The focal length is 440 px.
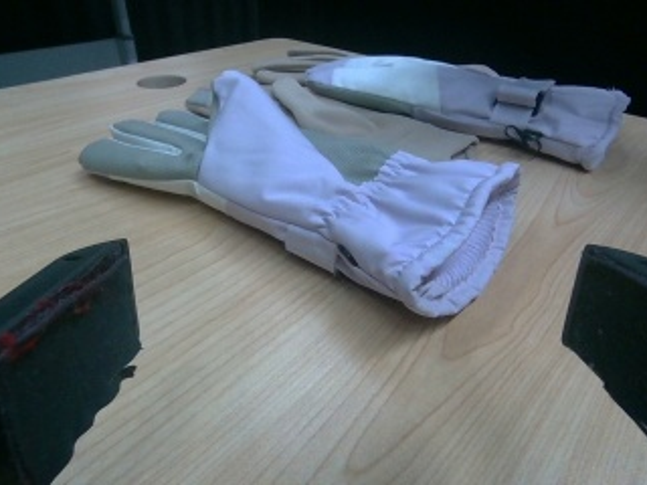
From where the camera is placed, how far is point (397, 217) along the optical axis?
0.192 m

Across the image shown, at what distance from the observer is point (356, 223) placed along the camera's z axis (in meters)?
0.183

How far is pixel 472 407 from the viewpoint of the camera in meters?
0.150

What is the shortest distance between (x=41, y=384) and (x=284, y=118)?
0.197m

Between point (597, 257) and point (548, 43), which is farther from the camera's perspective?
point (548, 43)

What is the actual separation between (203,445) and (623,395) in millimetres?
112

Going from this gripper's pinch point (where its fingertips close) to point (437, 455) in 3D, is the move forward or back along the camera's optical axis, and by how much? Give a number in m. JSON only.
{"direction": "forward", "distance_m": 0.021}

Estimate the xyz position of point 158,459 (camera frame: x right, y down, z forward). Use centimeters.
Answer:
(-5.0, 6.5, 12.9)

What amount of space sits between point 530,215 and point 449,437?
0.159 m

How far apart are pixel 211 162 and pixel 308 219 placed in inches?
2.62

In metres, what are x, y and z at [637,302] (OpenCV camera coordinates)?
(0.052, 0.010, 0.073)

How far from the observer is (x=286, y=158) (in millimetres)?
209

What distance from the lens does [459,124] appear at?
1.093ft

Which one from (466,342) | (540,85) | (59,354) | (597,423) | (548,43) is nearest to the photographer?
(59,354)

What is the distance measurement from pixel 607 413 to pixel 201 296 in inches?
6.20

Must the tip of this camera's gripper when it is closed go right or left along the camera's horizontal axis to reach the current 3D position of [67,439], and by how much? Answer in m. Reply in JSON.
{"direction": "left", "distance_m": 0.046}

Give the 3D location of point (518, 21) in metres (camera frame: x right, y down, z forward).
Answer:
(0.225, -0.256, 0.511)

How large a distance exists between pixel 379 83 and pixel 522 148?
120mm

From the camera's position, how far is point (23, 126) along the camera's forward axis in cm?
33.6

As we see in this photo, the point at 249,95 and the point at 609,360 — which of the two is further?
the point at 249,95

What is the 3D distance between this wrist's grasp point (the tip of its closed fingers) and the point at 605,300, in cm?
5.6

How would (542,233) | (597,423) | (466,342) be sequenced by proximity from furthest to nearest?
(542,233), (466,342), (597,423)

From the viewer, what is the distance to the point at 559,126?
0.305 meters

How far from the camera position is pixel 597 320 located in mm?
82

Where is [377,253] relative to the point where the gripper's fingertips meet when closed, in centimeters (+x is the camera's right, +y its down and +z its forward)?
(1.5, -0.3, 5.9)

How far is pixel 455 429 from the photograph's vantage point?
0.143 meters

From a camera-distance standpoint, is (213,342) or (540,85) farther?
(540,85)
